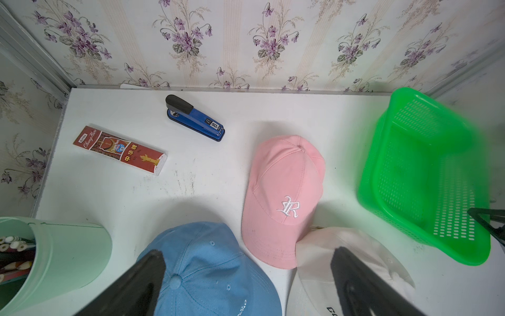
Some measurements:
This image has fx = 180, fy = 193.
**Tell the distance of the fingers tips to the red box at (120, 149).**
0.430 m

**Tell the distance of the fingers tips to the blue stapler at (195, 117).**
0.379 m

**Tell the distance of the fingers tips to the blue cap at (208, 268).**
0.215 m

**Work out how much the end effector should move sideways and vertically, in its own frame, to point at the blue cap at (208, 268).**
0.063 m left, then 0.177 m down

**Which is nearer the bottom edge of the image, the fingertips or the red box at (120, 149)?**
the fingertips

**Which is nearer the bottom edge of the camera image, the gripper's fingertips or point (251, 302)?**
point (251, 302)

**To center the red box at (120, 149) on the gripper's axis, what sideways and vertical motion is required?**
0.293 m left, then 0.082 m down

